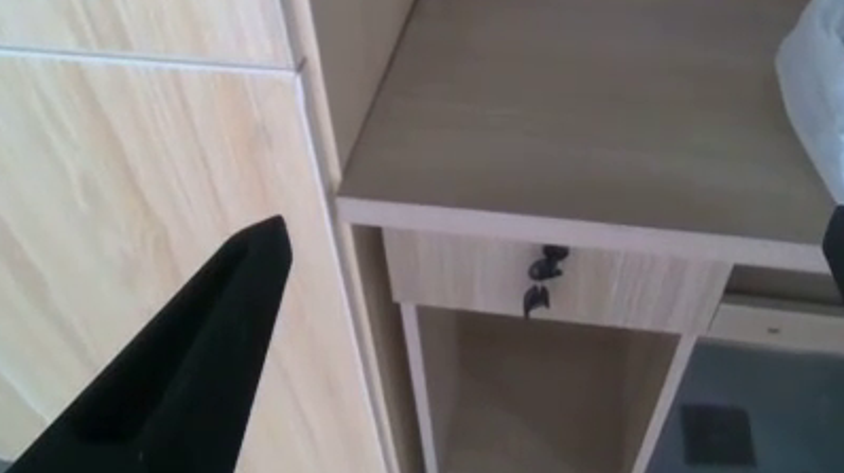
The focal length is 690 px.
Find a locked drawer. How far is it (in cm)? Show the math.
Location: (639, 291)
Opposite edges: (390, 266), (719, 298)
Size in pixels = sqrt((719 - 390)^2 + (298 - 266)^2) = 331 px
Actual size: about 27.3 cm
Distance from the camera = focal length * actual size / size in pixels = 690 * 27.3 / 331 = 56.9 cm
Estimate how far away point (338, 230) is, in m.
0.55
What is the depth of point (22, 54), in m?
0.45
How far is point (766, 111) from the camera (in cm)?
58.5
